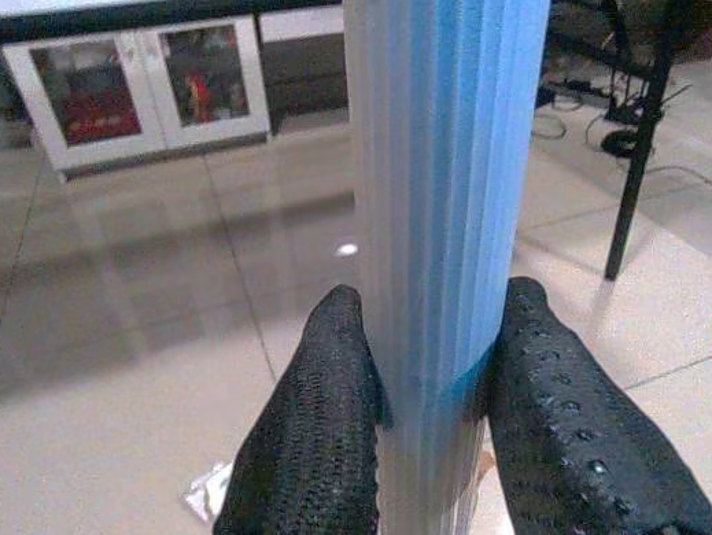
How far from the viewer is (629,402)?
0.204ft

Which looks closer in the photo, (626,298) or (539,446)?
(539,446)

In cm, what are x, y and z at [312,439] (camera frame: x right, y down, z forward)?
(-0.5, 1.9, 6.1)

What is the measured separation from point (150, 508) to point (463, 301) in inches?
36.56

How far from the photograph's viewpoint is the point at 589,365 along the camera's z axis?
6.8 cm

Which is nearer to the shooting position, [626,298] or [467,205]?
[467,205]

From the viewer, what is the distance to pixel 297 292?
1.240m

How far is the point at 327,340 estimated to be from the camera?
7.6cm

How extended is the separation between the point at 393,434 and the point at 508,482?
0.85 inches

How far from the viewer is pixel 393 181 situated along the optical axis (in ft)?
0.209

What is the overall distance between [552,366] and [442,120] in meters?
0.033

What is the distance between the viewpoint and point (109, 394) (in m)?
1.035

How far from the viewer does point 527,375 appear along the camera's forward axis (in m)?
0.067

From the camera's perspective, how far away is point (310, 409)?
6.4 centimetres

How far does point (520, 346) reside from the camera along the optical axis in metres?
0.072

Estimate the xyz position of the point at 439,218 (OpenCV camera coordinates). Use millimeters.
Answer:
(10, -6, 64)

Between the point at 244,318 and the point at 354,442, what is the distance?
3.757 ft

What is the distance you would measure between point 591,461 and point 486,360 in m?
0.025

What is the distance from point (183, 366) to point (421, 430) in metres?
1.065

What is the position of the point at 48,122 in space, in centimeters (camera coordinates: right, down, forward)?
(-86.7, -40.9, 160.1)
